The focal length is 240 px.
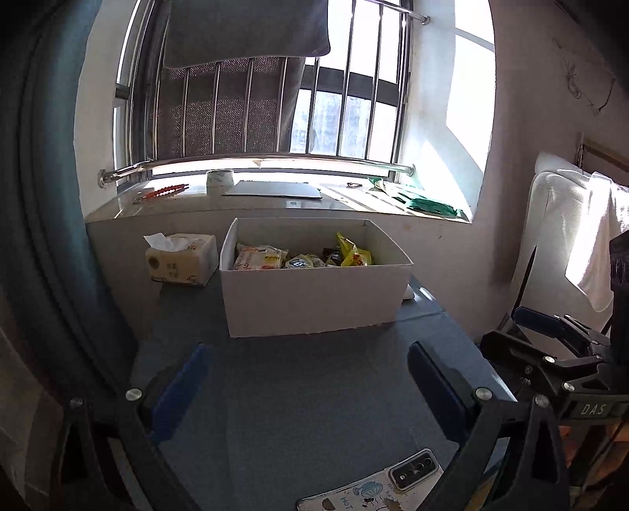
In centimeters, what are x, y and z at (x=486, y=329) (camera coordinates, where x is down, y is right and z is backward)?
(32.2, 99.9, -107.5)

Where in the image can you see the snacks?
(302, 257)

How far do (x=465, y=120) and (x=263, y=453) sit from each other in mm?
1026

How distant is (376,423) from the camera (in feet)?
0.808

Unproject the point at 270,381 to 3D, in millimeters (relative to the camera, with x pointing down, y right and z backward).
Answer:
(143, -51, -292)

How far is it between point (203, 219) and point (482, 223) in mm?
868

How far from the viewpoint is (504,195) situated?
63.4 centimetres

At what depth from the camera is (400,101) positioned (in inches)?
33.94

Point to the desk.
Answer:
(314,394)

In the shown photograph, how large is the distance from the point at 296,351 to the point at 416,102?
3.771ft

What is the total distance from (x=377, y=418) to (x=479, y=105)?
3.037 feet

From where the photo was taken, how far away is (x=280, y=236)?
0.492 metres

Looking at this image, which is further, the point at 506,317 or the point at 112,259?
the point at 506,317

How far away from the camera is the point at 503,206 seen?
0.658 meters

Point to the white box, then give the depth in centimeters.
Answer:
[314,298], 33.7 centimeters

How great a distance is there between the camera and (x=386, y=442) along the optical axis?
223mm

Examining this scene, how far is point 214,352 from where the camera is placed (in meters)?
0.321

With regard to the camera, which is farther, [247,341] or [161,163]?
[161,163]

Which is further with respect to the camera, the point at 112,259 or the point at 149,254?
the point at 112,259

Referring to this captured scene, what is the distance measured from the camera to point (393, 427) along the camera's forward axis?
0.787 ft
